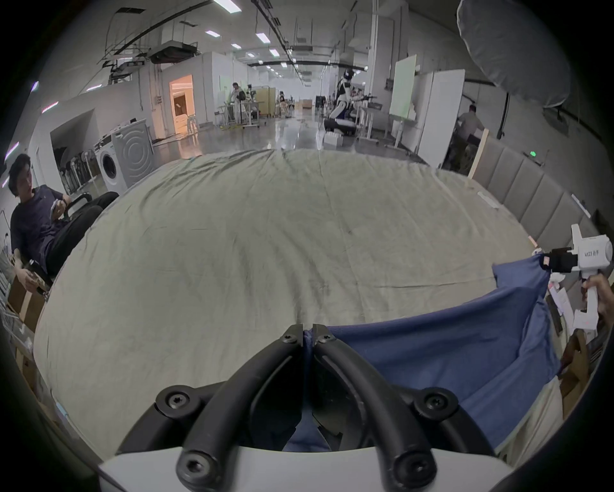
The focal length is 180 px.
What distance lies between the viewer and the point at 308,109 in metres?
5.355

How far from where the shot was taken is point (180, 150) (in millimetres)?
3060

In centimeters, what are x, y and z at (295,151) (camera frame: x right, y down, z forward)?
(-5.7, -44.1, 76.9)

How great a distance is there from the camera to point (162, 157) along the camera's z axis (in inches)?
113.62

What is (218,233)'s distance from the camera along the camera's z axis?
1.124ft

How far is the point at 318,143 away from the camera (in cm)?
285.5

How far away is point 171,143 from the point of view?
3.768 metres

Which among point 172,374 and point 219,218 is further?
point 219,218

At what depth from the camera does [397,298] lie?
0.259 m

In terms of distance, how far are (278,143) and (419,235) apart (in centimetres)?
315.9

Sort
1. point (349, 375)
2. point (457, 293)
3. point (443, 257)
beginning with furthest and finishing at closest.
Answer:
point (443, 257) > point (457, 293) > point (349, 375)

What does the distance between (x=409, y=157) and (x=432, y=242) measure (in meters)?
3.425

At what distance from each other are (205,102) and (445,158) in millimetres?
6967

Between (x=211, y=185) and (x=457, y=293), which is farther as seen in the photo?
(x=211, y=185)

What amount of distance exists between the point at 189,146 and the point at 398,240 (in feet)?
15.441

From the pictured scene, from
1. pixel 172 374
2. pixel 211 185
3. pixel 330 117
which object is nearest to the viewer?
pixel 172 374

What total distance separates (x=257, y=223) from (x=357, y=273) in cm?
22.6

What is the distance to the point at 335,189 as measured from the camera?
0.503m

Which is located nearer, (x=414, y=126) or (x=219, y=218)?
(x=219, y=218)

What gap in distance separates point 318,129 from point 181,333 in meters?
4.706

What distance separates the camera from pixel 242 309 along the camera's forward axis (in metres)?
0.234

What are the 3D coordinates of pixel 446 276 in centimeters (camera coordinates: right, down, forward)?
(27.5, 6.0, 29.0)

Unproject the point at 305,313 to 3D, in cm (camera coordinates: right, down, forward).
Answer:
(-0.3, 9.0, 23.7)
